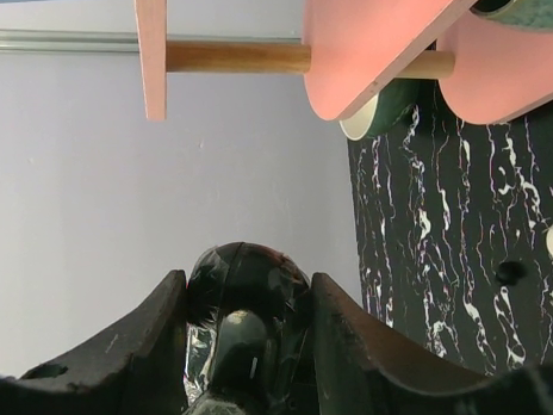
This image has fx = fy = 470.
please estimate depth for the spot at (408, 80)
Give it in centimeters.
62.6
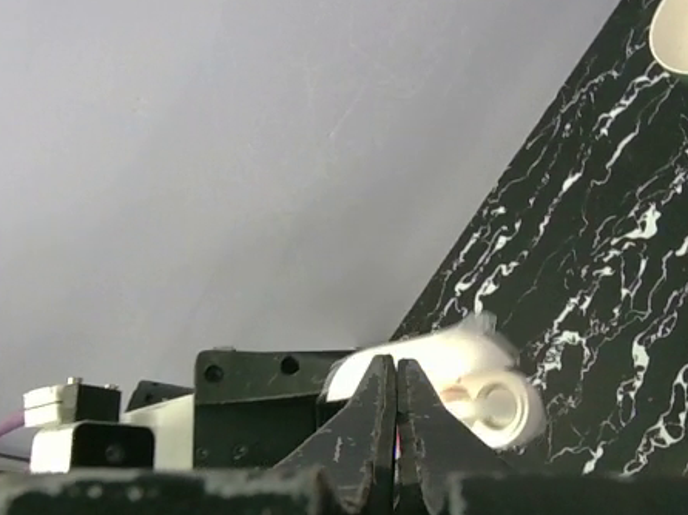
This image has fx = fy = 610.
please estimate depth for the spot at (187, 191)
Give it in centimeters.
70.4
